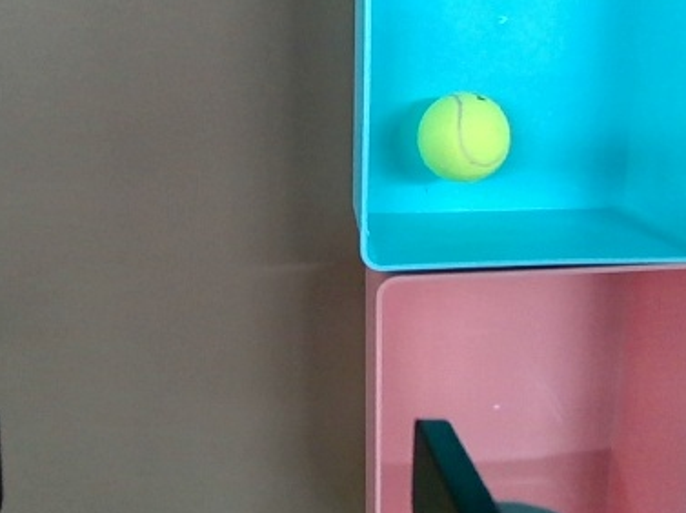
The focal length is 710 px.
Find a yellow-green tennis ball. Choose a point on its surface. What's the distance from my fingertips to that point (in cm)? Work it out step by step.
Where the fingertips would meet: at (213, 433), depth ≈ 16.4 cm
Yellow-green tennis ball: at (464, 135), depth ≈ 49.3 cm
Forward = object depth − fingertip depth = 49.3 − 16.4 = 32.9 cm
Right of the fingertips ≈ 15.5 cm
Down from the fingertips ≈ -8.9 cm
Straight-line distance = √(forward² + right² + down²) = √(32.9² + 15.5² + (-8.9)²) = 37.4 cm
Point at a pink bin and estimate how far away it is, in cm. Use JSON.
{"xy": [546, 393], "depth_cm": 60.2}
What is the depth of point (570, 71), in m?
0.544
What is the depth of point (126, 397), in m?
0.596
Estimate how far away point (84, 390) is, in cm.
59.4
